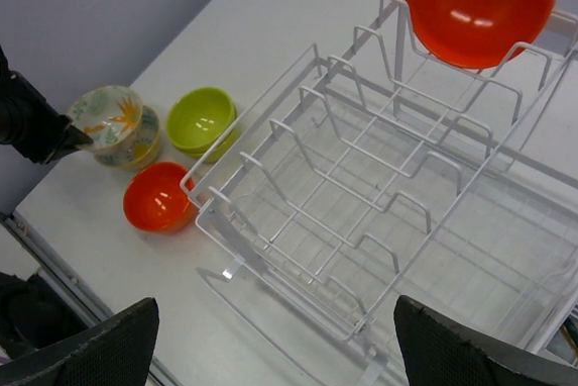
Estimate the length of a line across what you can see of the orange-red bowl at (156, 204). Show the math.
Real span ≈ 8.9 cm
Edge pixels: (124, 208), (183, 192)
Span in pixels = √((183 - 124)² + (208 - 192)²) = 61 px
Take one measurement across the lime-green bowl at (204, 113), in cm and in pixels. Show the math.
Real span ≈ 11.2 cm
Edge pixels: (174, 144), (224, 92)
Span in pixels = √((224 - 174)² + (144 - 92)²) = 72 px
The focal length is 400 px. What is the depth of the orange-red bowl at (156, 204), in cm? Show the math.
Distance from the camera = focal length × real span / span in pixels = 400 × 8.9 / 61 = 58.4 cm
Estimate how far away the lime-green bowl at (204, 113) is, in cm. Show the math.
Distance from the camera = focal length × real span / span in pixels = 400 × 11.2 / 72 = 62.2 cm
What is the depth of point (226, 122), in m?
0.618
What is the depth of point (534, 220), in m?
0.496
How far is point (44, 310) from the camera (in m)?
0.543
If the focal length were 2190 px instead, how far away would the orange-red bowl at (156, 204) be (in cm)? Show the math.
Distance from the camera = focal length × real span / span in pixels = 2190 × 8.9 / 61 = 319.5 cm
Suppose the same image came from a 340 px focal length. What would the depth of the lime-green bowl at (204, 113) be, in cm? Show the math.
Distance from the camera = focal length × real span / span in pixels = 340 × 11.2 / 72 = 52.9 cm
